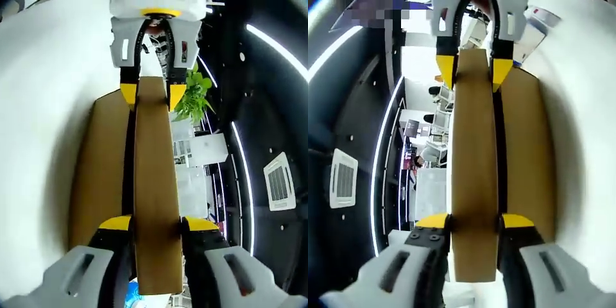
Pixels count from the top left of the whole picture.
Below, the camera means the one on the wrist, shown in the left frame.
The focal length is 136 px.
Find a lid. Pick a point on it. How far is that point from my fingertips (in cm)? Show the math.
Where the fingertips would meet: pixel (164, 211), depth ~ 12.8 cm
Lid: pixel (155, 185), depth ~ 12.2 cm
Ahead = object depth - fingertip depth = 12.2 - 12.8 = -0.6 cm
Right of the fingertips ~ -0.9 cm
Down from the fingertips ~ -2.9 cm
Total distance = sqrt(ahead**2 + right**2 + down**2) = sqrt((-0.6)**2 + (-0.9)**2 + (-2.9)**2) = 3.1 cm
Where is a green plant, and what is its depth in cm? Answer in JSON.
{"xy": [193, 96], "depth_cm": 62.5}
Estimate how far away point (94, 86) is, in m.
0.241
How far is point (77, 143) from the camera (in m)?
0.190
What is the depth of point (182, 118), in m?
0.732
